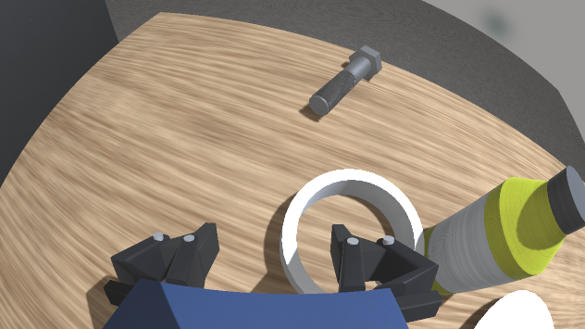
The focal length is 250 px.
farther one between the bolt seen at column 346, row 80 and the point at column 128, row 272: The bolt seen at column 346, row 80
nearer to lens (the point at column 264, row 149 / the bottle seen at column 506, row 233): The bottle seen at column 506, row 233
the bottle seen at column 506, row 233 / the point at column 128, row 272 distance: 15.9 centimetres
